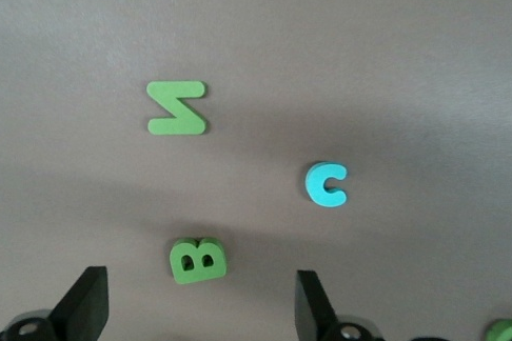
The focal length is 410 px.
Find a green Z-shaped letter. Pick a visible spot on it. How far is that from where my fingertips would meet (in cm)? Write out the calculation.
Where the fingertips would meet: pixel (201, 296), depth ~ 16.4 cm
Green Z-shaped letter: pixel (168, 95), depth ~ 22.5 cm
Forward = object depth - fingertip depth = 22.5 - 16.4 = 6.1 cm
Right of the fingertips ~ -2.2 cm
Down from the fingertips ~ -8.8 cm
Distance = sqrt(forward**2 + right**2 + down**2) = sqrt(6.1**2 + (-2.2)**2 + (-8.8)**2) = 10.9 cm
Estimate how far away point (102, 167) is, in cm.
23.8
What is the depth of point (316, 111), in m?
0.230
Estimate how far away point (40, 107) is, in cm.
23.4
